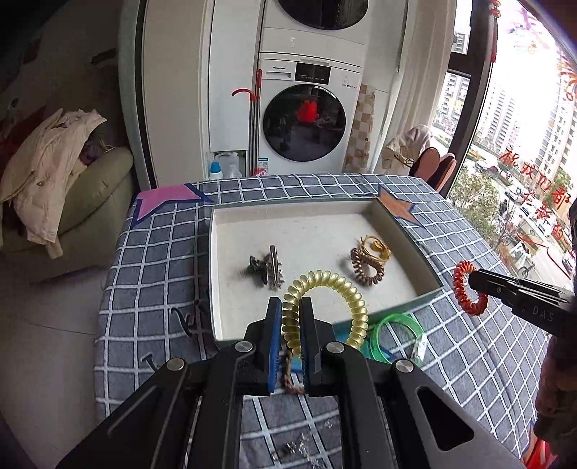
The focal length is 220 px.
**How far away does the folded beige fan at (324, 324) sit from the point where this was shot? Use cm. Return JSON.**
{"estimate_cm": null}

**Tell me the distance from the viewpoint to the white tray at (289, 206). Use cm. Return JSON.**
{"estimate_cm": 35.7}

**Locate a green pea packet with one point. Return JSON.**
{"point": null}

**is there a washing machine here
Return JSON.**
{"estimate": true}

